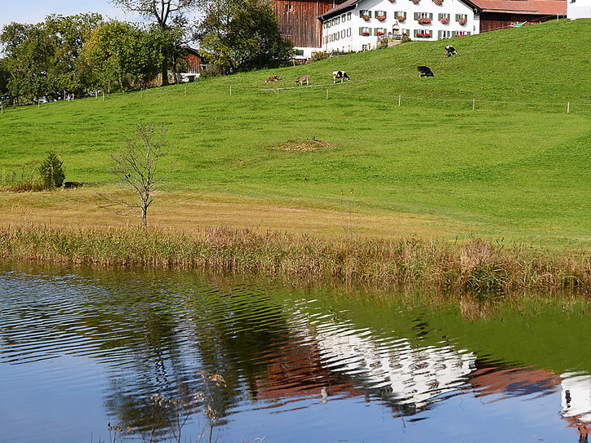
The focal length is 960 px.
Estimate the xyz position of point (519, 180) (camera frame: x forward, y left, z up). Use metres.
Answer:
(50.12, -11.62, 2.14)

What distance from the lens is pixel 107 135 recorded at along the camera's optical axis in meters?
67.0

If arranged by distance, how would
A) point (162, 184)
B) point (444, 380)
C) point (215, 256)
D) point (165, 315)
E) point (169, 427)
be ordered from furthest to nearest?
point (162, 184), point (215, 256), point (165, 315), point (444, 380), point (169, 427)

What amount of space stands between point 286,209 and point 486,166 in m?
17.1

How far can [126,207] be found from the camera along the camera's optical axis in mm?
41953

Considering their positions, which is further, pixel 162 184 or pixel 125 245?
pixel 162 184

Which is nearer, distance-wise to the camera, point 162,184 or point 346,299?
point 346,299

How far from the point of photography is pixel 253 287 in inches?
1098

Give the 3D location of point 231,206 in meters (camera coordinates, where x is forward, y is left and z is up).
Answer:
(42.00, 2.82, 0.65)

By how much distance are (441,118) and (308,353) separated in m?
51.7

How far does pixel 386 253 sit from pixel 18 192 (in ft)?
81.1

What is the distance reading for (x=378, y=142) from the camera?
61542mm

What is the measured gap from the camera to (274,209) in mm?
40765

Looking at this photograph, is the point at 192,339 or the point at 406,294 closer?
the point at 192,339

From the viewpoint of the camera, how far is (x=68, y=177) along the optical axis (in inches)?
2048

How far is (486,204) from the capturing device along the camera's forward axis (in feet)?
142

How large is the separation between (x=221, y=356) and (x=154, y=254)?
11.5m

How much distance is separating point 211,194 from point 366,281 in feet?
60.1

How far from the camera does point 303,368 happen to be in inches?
756

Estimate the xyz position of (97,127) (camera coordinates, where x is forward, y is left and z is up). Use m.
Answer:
(70.87, 14.82, 7.02)

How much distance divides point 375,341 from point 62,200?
85.8ft

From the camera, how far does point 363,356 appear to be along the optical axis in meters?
20.2

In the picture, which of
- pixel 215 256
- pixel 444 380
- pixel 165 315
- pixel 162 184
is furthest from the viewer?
pixel 162 184
